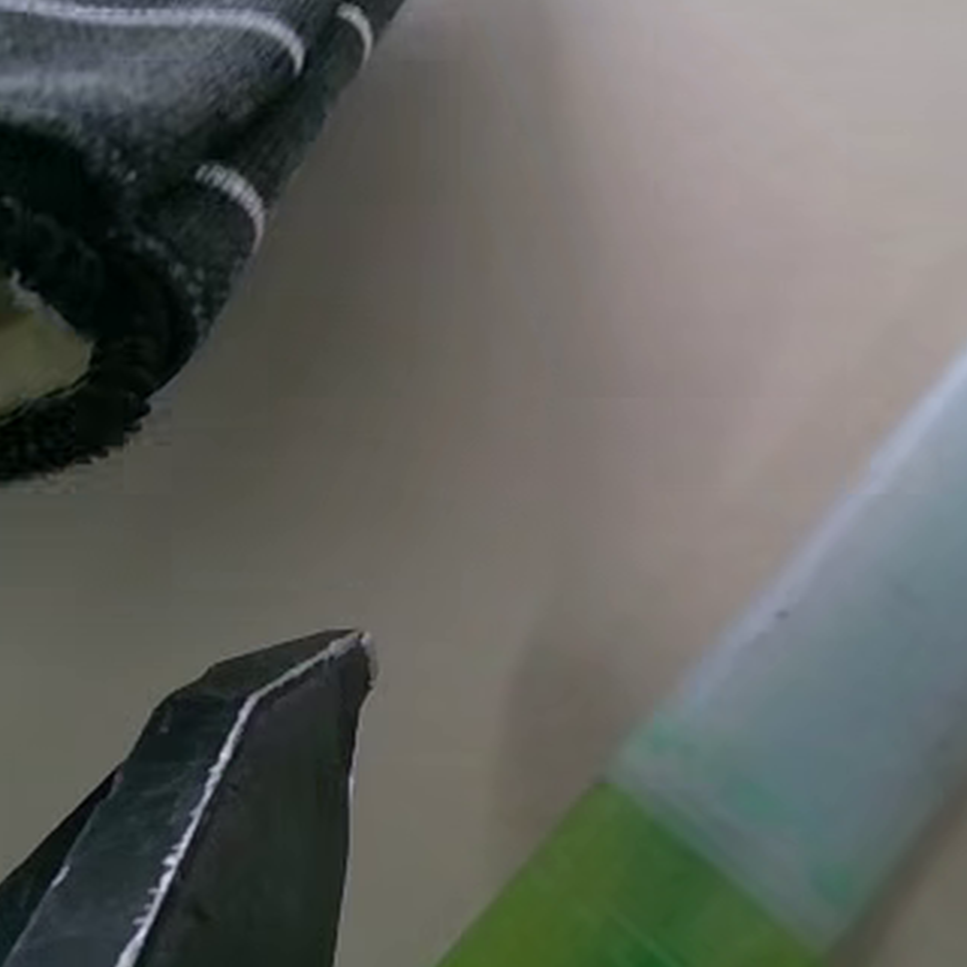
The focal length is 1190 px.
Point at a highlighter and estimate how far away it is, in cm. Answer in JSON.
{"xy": [851, 844], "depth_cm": 10.4}
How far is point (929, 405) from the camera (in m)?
0.12
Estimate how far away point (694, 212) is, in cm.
14.4
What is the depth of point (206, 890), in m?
0.06
